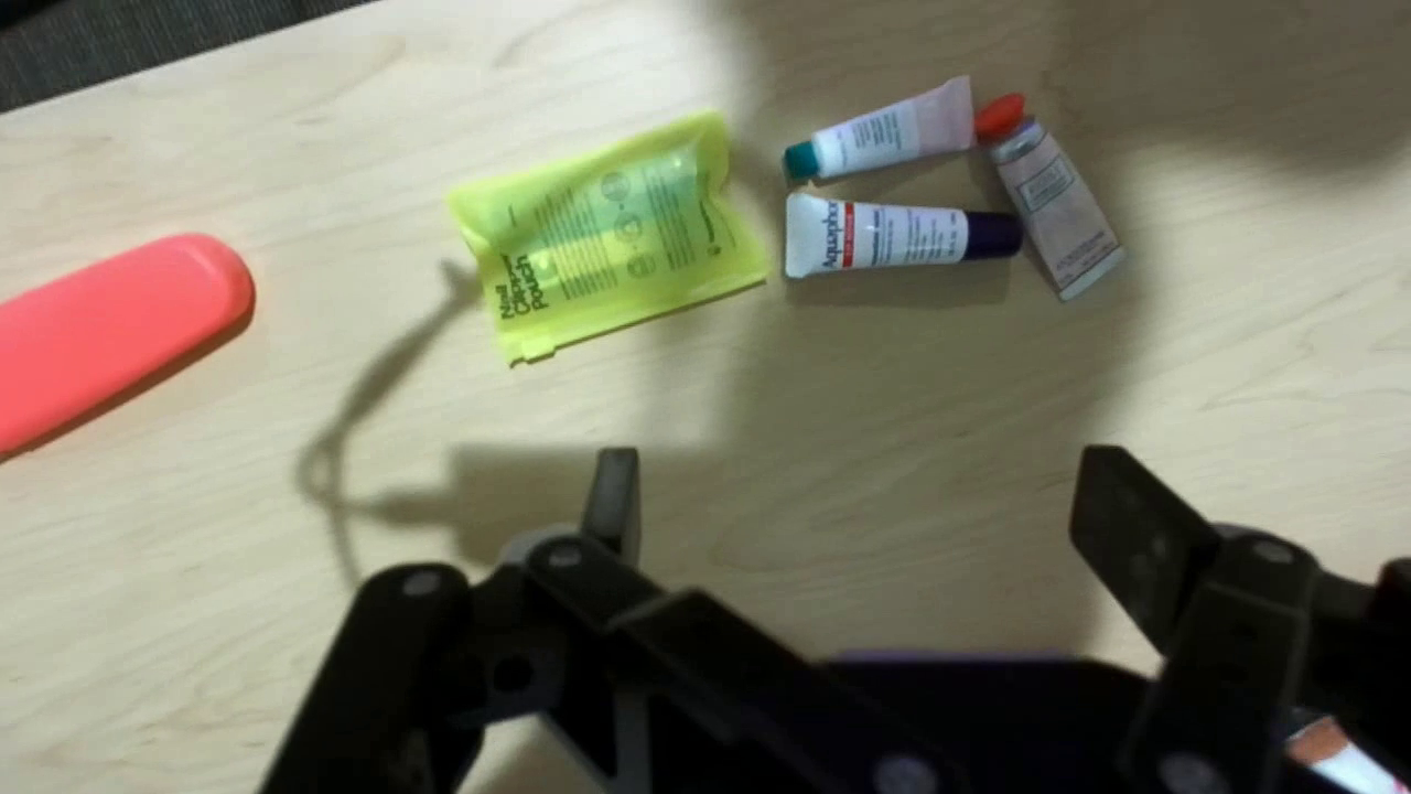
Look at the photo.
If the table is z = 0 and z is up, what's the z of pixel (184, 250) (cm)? 1.6
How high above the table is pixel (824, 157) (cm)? 1.6
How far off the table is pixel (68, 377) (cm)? 2.6
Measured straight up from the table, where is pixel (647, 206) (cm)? 1.5
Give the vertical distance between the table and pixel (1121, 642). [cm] 0.0
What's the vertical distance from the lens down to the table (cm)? 29.4
